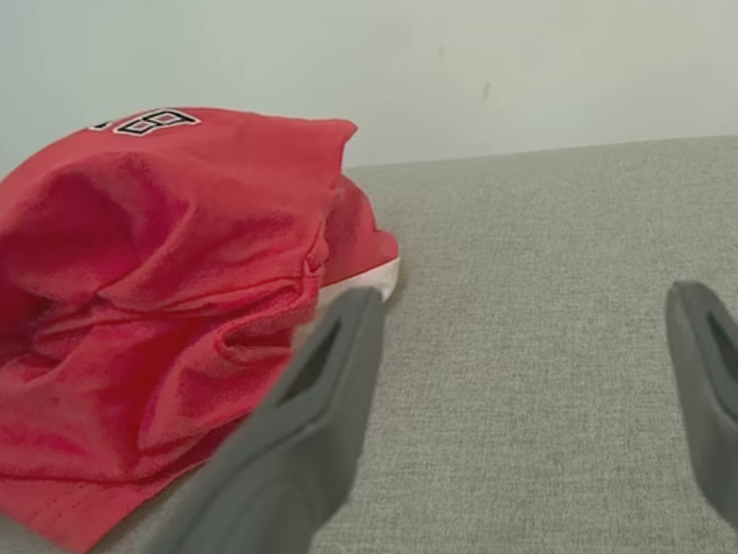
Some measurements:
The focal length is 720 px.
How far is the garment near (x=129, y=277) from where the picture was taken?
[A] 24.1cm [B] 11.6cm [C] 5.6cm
[A] 24.1cm
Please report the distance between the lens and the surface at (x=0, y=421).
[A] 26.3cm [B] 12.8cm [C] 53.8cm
[A] 26.3cm
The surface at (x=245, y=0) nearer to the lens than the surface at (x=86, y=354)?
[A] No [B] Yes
[A] No
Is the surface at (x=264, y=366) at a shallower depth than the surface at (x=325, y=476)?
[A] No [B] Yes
[A] No
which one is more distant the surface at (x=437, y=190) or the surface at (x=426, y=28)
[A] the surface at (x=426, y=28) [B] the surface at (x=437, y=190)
[A] the surface at (x=426, y=28)
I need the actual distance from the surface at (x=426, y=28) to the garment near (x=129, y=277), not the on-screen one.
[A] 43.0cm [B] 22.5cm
[A] 43.0cm
